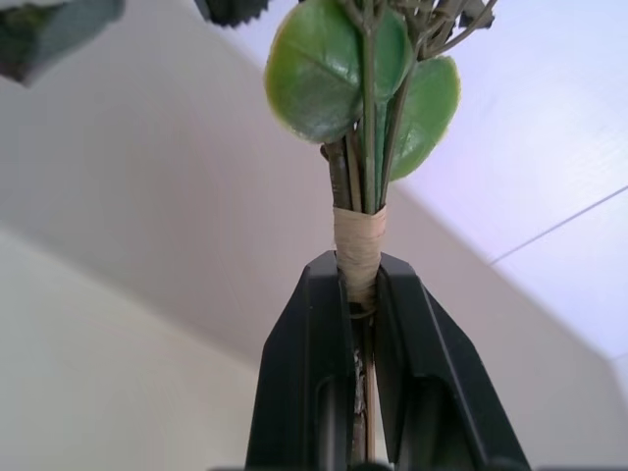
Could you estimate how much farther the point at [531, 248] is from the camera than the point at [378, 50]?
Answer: It's 59.2 cm farther away.
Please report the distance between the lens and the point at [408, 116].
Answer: 7.9 cm, roughly.
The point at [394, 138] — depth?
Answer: Approximately 7.7 cm.
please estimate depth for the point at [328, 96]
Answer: 7.1 cm or so.
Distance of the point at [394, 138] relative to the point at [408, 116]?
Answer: 0.7 cm or so.
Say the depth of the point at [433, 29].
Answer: Approximately 7.4 cm.
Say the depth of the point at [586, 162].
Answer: It's about 54.4 cm away.
